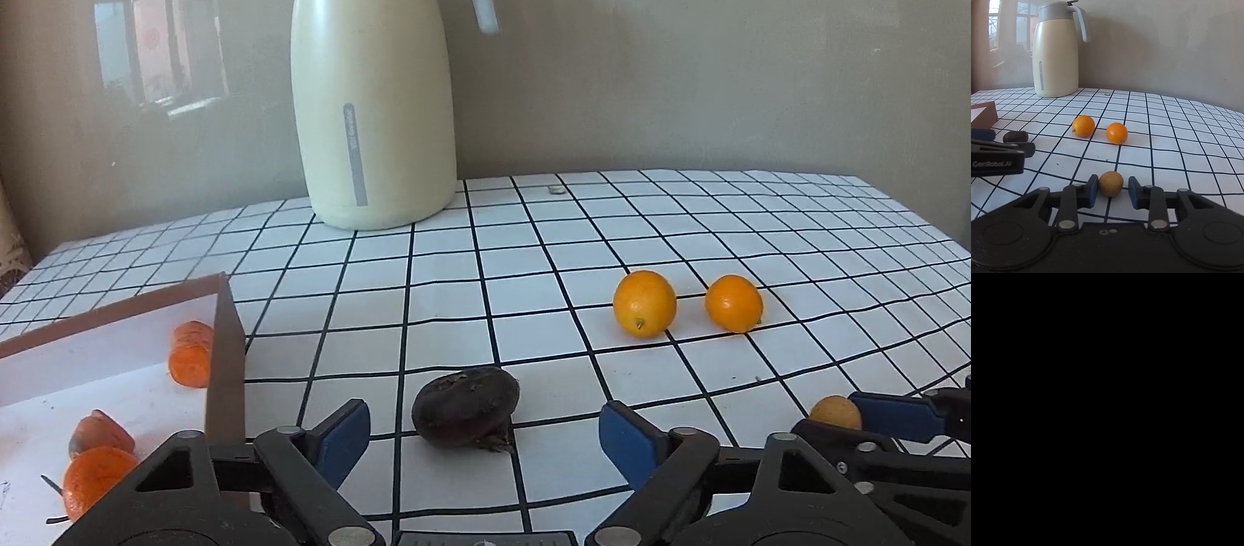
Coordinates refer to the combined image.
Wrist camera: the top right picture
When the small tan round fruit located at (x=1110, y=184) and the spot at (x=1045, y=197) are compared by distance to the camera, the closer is the spot at (x=1045, y=197).
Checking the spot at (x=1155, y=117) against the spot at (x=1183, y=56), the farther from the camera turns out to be the spot at (x=1183, y=56).
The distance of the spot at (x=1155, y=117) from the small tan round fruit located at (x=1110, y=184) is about 22.6 centimeters.
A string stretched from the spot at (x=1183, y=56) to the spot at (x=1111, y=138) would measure 37.3 centimeters.
